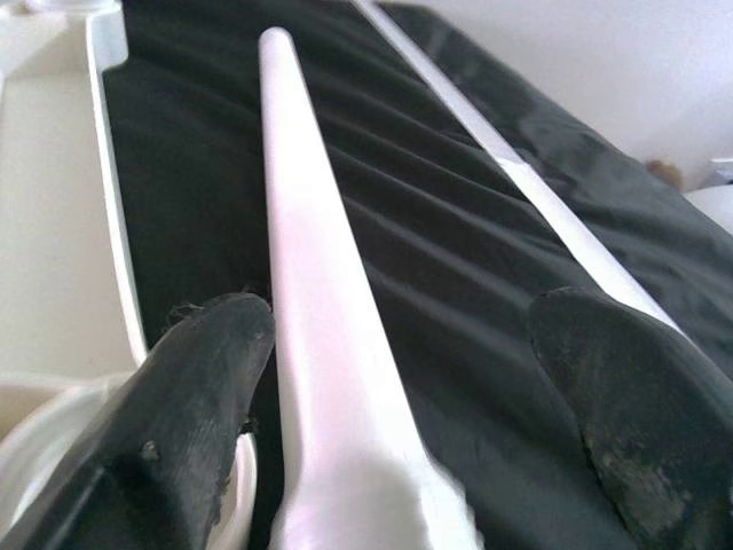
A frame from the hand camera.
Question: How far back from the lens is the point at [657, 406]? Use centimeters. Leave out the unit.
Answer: 7

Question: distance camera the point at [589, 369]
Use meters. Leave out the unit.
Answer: 0.08

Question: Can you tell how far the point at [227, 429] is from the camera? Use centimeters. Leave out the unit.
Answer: 8

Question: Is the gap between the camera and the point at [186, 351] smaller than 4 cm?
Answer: No.

